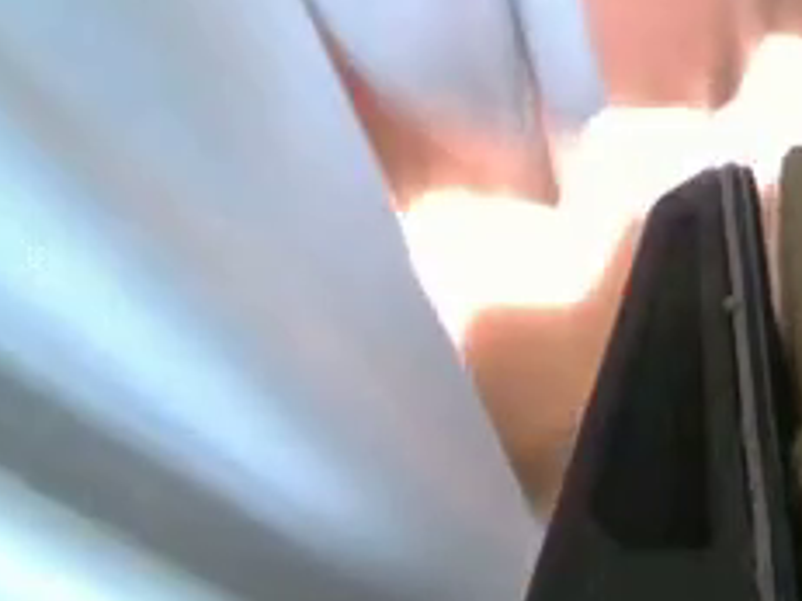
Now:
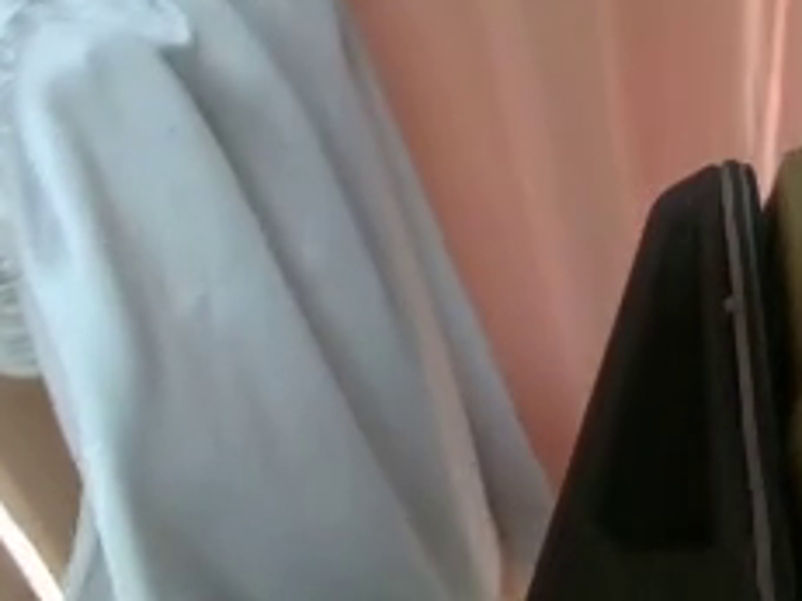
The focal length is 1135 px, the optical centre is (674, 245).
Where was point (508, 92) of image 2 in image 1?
out of view
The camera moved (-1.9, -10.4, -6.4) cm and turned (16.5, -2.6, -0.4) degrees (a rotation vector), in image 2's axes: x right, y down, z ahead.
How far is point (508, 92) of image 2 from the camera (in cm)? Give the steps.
Same point in image 1: out of view, so can't triangulate
Estimated depth ≈ 73.6 cm
